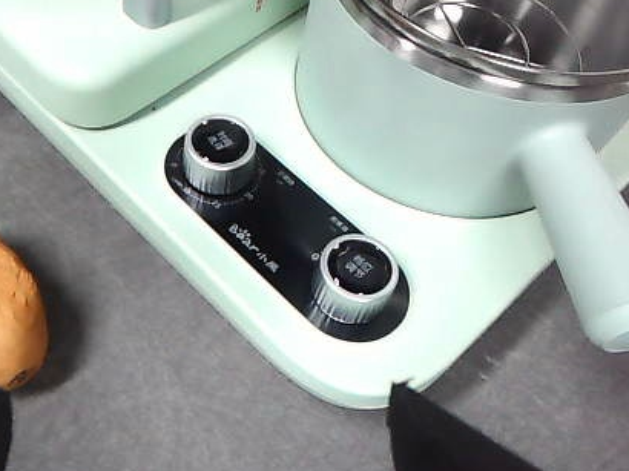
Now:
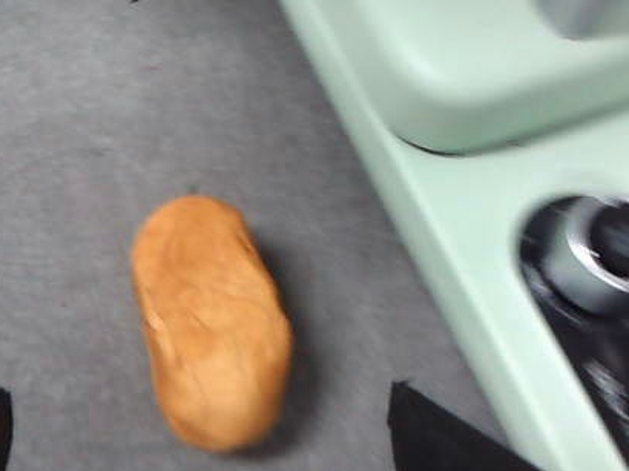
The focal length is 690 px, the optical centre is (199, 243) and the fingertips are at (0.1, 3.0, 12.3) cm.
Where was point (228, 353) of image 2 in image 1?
out of view
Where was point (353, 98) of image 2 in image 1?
[44, 116]
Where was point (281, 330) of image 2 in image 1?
[25, 279]
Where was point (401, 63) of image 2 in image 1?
[53, 77]
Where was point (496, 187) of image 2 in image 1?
[149, 140]
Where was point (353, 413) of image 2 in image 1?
[111, 332]
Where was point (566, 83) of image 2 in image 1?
[161, 57]
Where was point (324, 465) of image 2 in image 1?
[98, 374]
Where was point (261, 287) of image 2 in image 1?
[2, 256]
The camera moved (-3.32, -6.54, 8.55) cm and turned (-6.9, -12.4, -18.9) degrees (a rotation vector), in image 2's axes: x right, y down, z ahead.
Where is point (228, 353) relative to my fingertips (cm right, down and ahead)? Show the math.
Same point in image 1: out of view, so can't triangulate
Estimated depth ≈ 22.8 cm
Right of the camera = (x - centre x) × depth / focal length = (228 - 199) × 22.8 / 690 = 1.0 cm
Down from the camera = (y - centre y) × depth / focal length = (353 - 243) × 22.8 / 690 = 3.6 cm
Offset = (right, down, depth) - fingertips = (1.0, 3.6, 22.8) - (0.1, 3.0, 12.3) = (0.9, 0.6, 10.5) cm
Would closing now pinch that exact spot? no
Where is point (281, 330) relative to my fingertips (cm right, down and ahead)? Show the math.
Same point in image 1: (25, 279)
Lens distortion: small
With the camera's turn undone = (25, 279) rotated by (6.9, 12.4, 18.9) degrees = (186, 164)
Disparity in y = 164 - 330 = -166 px
Pixels from centre = 164 - 243 = -79 px
Depth = (focal length × move down - pixels from centre × move ahead) / disparity = (690 × (-6.54) - (-79) × 8.55) / (-166) = (-4512.6 - (-675.45)) / (-166) = -3837.15 / (-166) = 23.1 cm
Right of the camera = (x - centre x) × depth / focal length = (281 - 199) × 23.1 / 690 = 2.7 cm
Down from the camera = (y - centre y) × depth / focal length = (330 - 243) × 23.1 / 690 = 2.9 cm
Offset = (right, down, depth) - fingertips = (2.7, 2.9, 23.1) - (0.1, 3.0, 12.3) = (2.6, -0.1, 10.8) cm
Would closing now pinch that exact spot? no
